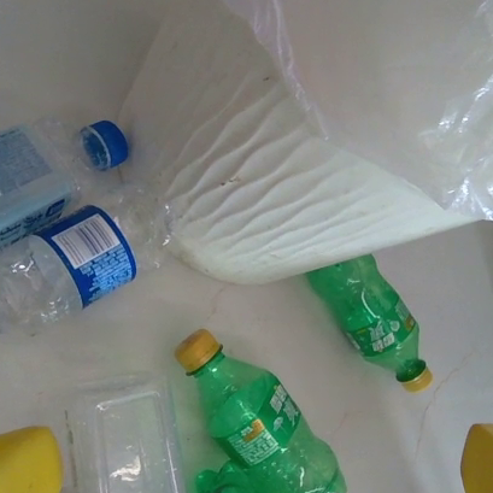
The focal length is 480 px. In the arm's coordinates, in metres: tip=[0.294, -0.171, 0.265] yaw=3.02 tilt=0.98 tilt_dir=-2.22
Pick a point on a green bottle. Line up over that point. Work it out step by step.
Green bottle: pixel (258, 420)
Spot straight below the gripper: (17, 451)
Gap right in the image ≈ 0.136 m
Gap up in the image ≈ 0.019 m
Image right, in the arm's axes = (cos(yaw), sin(yaw)) = (cos(3.02), sin(3.02)) = (-0.993, 0.121)
Image up, in the arm's axes = (-sin(yaw), cos(yaw)) = (-0.121, -0.993)
Move = gap right · image right + gap up · image up = 0.136 · (-0.993, 0.121) + 0.019 · (-0.121, -0.993) = (-0.137, -0.002) m
Target = tip + move = (0.294, -0.171) + (-0.137, -0.002) = (0.157, -0.173) m
Length of the move = √((-0.137)² + (-0.002)²) = 0.137 m
Lined up to begin with (within 0.02 m)? 0.137 ≥ 0.02, so no
